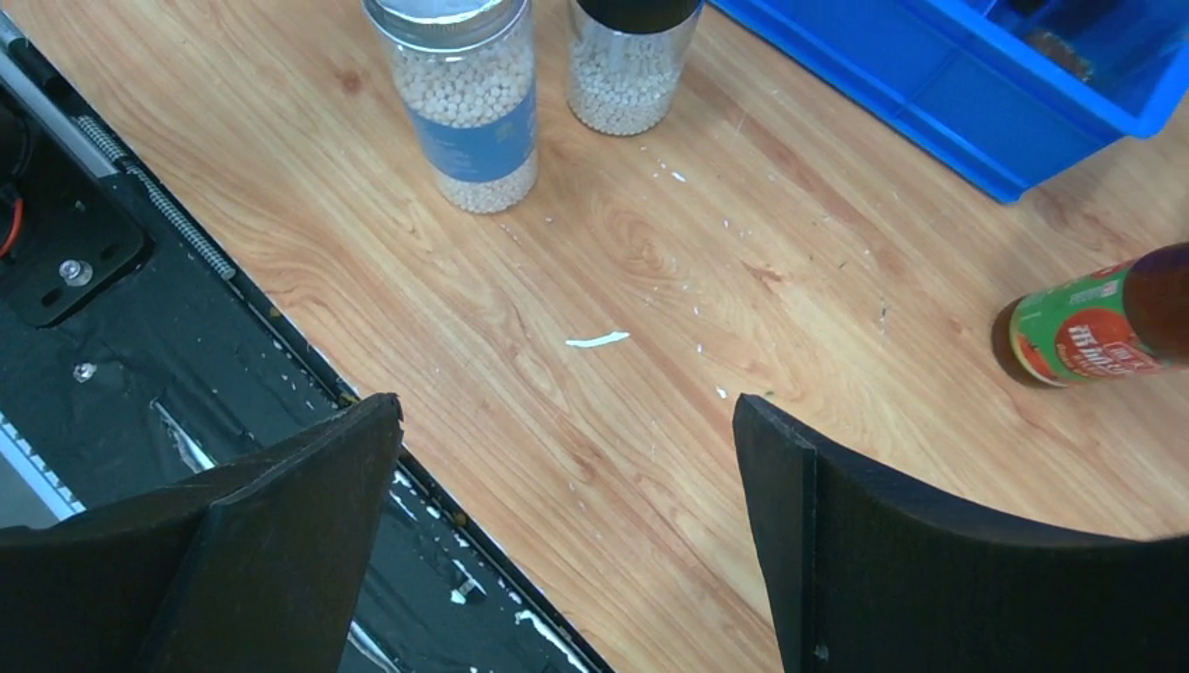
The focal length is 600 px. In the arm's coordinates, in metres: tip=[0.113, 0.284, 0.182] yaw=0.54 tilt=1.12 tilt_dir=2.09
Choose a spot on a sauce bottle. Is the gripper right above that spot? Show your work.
Sauce bottle: at (1099, 328)
Spot straight below the gripper: (564, 452)
Error right in the image ≈ 0.239 m
Error up in the image ≈ 0.052 m
Image right, in the arm's axes = (cos(yaw), sin(yaw)) = (cos(0.54), sin(0.54)) = (0.858, 0.514)
Image up, in the arm's axes = (-sin(yaw), cos(yaw)) = (-0.514, 0.858)
Move = error right × image right + error up × image up = 0.239 × (0.858, 0.514) + 0.052 × (-0.514, 0.858) = (0.178, 0.167) m
Target = tip + move = (0.113, 0.284) + (0.178, 0.167) = (0.291, 0.451) m
Distance to move = √(0.178² + 0.167²) = 0.244 m
Lined up (within 0.02 m)? 0.244 ≥ 0.02, so no
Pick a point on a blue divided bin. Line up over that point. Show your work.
Blue divided bin: at (927, 59)
Spot straight below the gripper: (564, 452)
Error right in the image ≈ 0.184 m
Error up in the image ≈ 0.198 m
Image right, in the arm's axes = (cos(yaw), sin(yaw)) = (cos(0.54), sin(0.54)) = (0.858, 0.514)
Image up, in the arm's axes = (-sin(yaw), cos(yaw)) = (-0.514, 0.858)
Move = error right × image right + error up × image up = 0.184 × (0.858, 0.514) + 0.198 × (-0.514, 0.858) = (0.056, 0.264) m
Target = tip + move = (0.113, 0.284) + (0.056, 0.264) = (0.169, 0.548) m
Distance to move = √(0.056² + 0.264²) = 0.270 m
Lined up before moving (within 0.02 m)? 0.270 ≥ 0.02, so no
